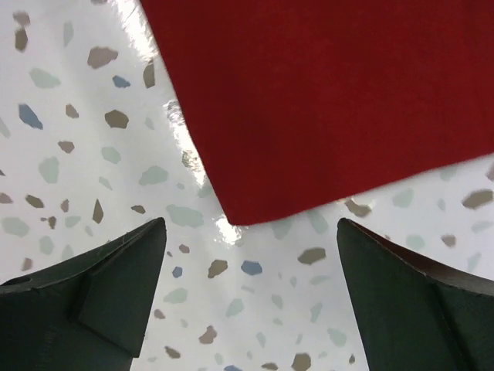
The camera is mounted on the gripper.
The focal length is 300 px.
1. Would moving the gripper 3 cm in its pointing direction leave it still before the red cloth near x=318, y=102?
yes
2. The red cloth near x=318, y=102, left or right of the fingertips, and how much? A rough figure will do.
right by 4 cm
